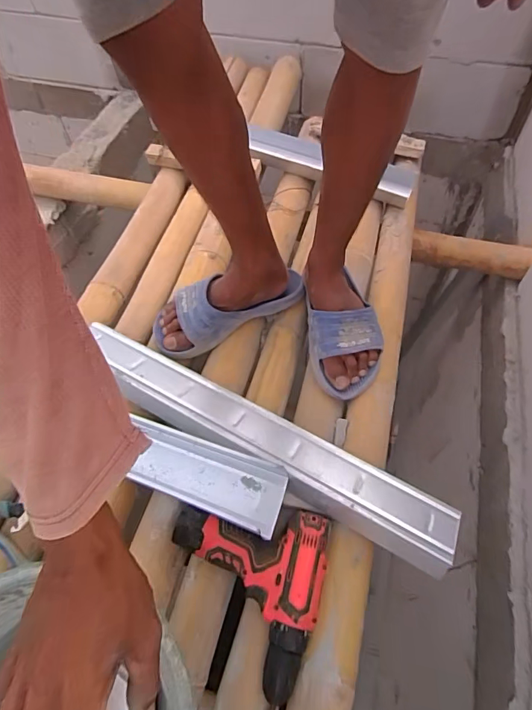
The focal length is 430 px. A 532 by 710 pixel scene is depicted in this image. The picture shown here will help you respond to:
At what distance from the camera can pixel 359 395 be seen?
0.66 meters

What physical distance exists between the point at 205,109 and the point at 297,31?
89.4 centimetres

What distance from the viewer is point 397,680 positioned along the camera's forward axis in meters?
1.10

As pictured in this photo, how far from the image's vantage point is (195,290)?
70.7cm

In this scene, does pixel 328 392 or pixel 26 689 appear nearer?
pixel 26 689

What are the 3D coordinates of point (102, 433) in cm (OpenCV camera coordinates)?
(-10.9, 5.2, 29.5)

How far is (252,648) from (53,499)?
0.37m

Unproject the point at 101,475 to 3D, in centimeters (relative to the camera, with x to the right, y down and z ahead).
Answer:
(-11.1, 8.0, 30.2)

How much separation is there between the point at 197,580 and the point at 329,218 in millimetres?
494

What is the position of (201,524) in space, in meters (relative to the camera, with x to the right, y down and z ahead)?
(-0.077, 0.203, 0.541)

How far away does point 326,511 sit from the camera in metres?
0.55

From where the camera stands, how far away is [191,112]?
43.7cm

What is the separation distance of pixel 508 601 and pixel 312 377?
41.6 centimetres

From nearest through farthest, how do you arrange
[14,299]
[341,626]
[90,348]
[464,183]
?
1. [14,299]
2. [90,348]
3. [341,626]
4. [464,183]

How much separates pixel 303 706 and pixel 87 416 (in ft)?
1.39

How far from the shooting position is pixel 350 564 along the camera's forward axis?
1.813 feet

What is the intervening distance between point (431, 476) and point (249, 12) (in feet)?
4.21

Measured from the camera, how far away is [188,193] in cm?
90.5

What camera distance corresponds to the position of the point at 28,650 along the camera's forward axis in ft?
1.01

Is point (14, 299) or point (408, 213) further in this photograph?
point (408, 213)

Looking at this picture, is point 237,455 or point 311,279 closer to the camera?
point 237,455

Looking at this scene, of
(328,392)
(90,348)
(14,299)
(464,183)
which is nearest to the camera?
(14,299)

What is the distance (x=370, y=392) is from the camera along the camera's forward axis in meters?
0.66
